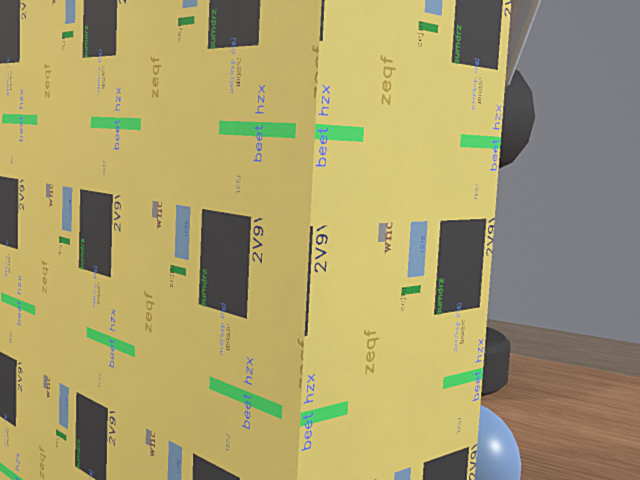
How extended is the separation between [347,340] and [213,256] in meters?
0.03

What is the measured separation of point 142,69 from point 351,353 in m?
0.08

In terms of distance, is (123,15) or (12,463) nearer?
(123,15)

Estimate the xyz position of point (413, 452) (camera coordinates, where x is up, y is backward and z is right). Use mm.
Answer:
(-44, -175, 19)

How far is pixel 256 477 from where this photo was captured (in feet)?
0.53

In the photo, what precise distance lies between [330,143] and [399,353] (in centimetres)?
4.7

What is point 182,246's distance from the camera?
176mm

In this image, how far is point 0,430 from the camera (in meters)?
0.25

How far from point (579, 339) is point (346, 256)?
188.41 inches

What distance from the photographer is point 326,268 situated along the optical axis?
0.15 m

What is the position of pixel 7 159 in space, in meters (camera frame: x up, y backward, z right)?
(0.023, -0.238, -0.088)

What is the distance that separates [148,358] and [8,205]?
80 mm

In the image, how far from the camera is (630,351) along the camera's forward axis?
4.46 m

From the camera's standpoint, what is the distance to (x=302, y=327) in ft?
0.49

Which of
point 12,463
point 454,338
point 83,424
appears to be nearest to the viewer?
point 454,338

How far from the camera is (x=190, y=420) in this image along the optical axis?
17.7 cm

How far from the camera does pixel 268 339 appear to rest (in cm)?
15.7

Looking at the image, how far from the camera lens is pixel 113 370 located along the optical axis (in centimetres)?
19.9

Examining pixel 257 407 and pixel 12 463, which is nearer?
pixel 257 407

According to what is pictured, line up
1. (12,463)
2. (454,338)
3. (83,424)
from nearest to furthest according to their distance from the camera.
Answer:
(454,338) → (83,424) → (12,463)

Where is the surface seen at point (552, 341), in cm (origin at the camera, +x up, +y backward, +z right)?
(-55.5, -460.0, 127.2)

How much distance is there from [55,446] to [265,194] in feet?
0.36
